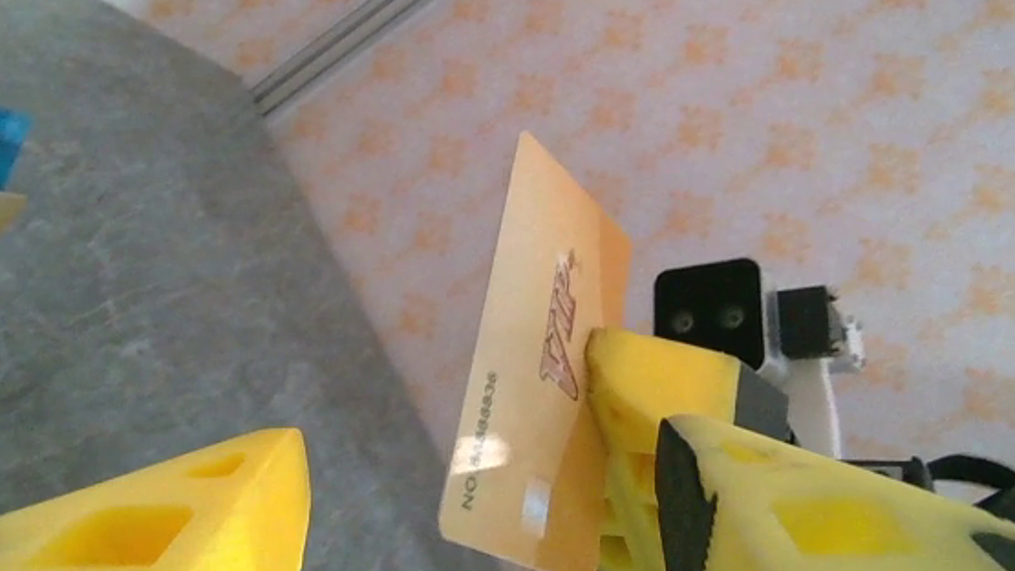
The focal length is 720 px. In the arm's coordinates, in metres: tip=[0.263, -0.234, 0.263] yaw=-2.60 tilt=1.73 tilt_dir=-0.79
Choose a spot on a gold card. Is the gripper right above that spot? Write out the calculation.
Gold card: at (536, 354)
Spot straight below the gripper: below the picture
Gap right in the picture ≈ 0.011 m
Gap up in the picture ≈ 0.054 m
Picture right, in the arm's axes = (cos(yaw), sin(yaw)) = (cos(-2.60), sin(-2.60)) = (-0.857, -0.516)
Picture up, in the arm's axes = (-sin(yaw), cos(yaw)) = (0.516, -0.857)
Move = gap right × picture right + gap up × picture up = 0.011 × (-0.857, -0.516) + 0.054 × (0.516, -0.857) = (0.018, -0.052) m
Goal = tip + move = (0.263, -0.234) + (0.018, -0.052) = (0.281, -0.286) m
Length of the move = √(0.018² + (-0.052)²) = 0.055 m
Lined up (within 0.02 m)? 0.055 ≥ 0.02, so no
